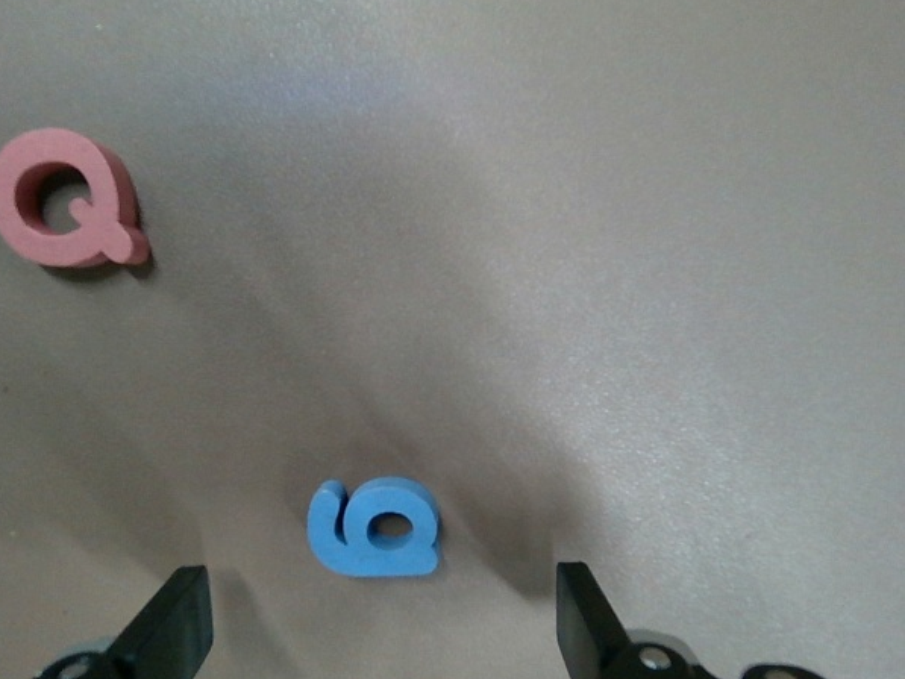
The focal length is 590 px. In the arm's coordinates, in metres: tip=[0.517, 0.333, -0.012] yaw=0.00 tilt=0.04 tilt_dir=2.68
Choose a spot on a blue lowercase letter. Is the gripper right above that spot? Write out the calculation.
Blue lowercase letter: pixel (376, 526)
Spot straight below the gripper: (384, 572)
Offset right in the picture ≈ -0.001 m
Offset up in the picture ≈ 0.017 m
Picture right, in the arm's axes = (cos(yaw), sin(yaw)) = (cos(0.00), sin(0.00)) = (1.000, 0.000)
Picture up, in the arm's axes = (-sin(yaw), cos(yaw)) = (0.000, 1.000)
Move = offset right × picture right + offset up × picture up = -0.001 × (1.000, 0.000) + 0.017 × (0.000, 1.000) = (-0.001, 0.017) m
Target = tip + move = (0.517, 0.333) + (-0.001, 0.017) = (0.516, 0.350) m
Length of the move = √((-0.001)² + 0.017²) = 0.017 m
Lined up (within 0.02 m)? 0.017 < 0.02, so yes
